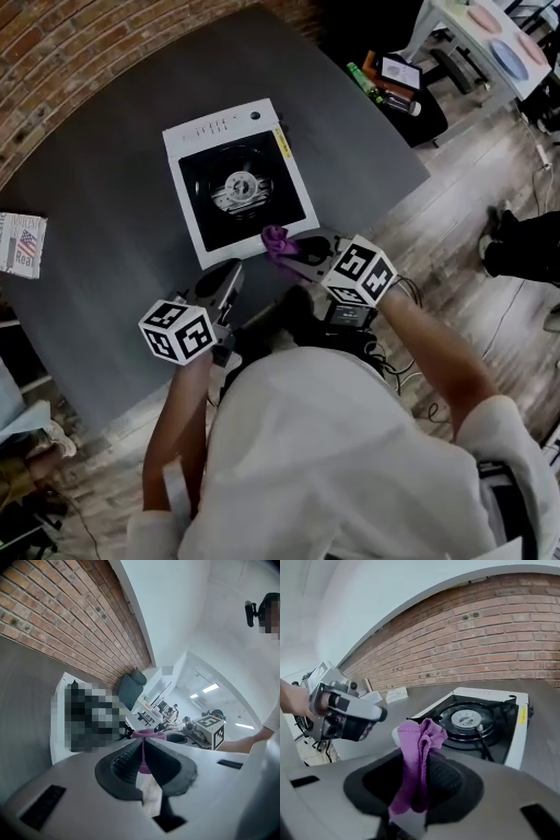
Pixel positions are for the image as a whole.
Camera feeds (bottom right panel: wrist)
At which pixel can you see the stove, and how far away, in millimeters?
(480,721), 202 millimeters

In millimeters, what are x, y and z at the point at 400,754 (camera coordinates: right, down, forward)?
(-19, 55, 94)

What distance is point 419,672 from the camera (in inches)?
36.04

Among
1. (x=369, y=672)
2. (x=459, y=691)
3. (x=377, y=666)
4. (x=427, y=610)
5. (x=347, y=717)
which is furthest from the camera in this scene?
(x=369, y=672)

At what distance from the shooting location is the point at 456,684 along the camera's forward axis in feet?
2.420

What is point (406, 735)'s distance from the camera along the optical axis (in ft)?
0.331

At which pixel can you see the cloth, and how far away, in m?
(422, 737), 0.102 m

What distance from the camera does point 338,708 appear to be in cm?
13.4

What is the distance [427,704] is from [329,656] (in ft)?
8.587

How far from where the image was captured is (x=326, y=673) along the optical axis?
14.1cm

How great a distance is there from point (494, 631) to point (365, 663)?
151.4 cm

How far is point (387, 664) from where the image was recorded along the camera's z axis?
1.084m

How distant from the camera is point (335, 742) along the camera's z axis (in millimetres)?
393

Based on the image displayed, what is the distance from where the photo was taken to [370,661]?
4.008 feet

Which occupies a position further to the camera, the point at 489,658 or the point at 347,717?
the point at 489,658

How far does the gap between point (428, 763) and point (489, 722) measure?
0.168m

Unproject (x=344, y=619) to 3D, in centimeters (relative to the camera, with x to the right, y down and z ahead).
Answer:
(-99.8, -109.4, 94.3)

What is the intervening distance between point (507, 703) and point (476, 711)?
0.275 ft

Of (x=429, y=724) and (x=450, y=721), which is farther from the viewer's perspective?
(x=450, y=721)
